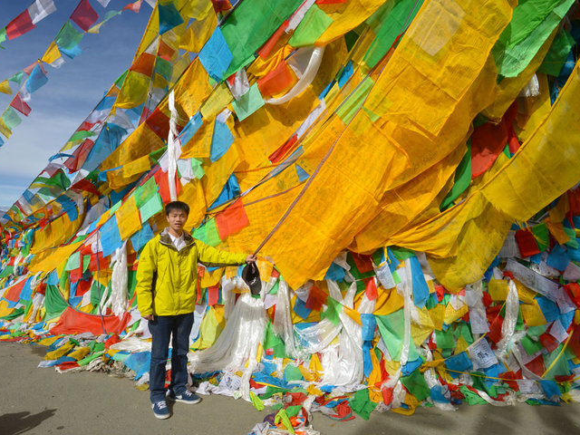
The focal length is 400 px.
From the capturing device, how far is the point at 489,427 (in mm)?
3250

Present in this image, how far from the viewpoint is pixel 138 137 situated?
571 centimetres

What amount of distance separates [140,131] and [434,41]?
4143 mm

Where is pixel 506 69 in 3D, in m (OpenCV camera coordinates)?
(1.88, -1.29, 3.47)

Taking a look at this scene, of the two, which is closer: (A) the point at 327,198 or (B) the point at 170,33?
(A) the point at 327,198

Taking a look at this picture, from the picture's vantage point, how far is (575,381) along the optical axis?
396 centimetres

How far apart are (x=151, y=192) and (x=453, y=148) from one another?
3.53 meters

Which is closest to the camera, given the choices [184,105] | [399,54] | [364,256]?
[399,54]

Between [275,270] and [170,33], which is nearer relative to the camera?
[275,270]

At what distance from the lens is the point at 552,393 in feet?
12.4

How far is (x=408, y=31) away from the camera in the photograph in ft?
10.6

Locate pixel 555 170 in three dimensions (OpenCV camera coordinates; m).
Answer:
(2.30, -0.40, 3.46)

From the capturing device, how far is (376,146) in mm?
3456

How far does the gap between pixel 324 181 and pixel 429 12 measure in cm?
159

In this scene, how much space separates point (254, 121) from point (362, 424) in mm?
3252

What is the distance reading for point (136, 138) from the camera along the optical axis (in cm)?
572

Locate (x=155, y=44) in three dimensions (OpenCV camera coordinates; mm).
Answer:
(-1839, -2358, 5385)

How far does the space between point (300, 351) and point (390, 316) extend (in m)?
0.96

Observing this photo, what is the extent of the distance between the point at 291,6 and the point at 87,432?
427 cm

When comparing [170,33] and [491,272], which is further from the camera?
[170,33]

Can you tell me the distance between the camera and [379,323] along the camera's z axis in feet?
12.4

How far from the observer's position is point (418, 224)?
3759 mm

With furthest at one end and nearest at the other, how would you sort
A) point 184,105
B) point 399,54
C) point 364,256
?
point 184,105
point 364,256
point 399,54
